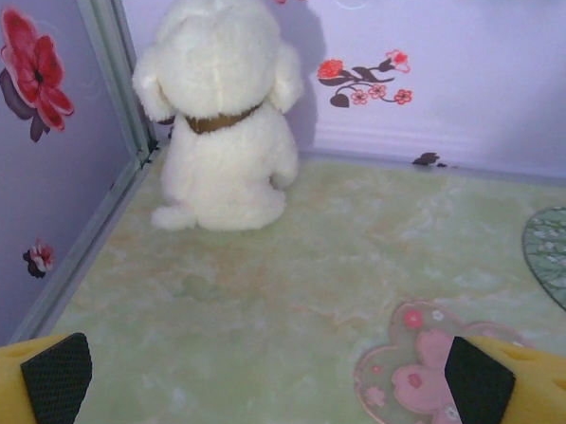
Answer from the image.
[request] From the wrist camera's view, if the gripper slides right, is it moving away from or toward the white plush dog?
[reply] away from
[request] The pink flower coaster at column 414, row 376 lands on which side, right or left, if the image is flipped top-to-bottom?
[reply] right
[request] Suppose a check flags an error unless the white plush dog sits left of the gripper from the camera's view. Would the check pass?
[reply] yes
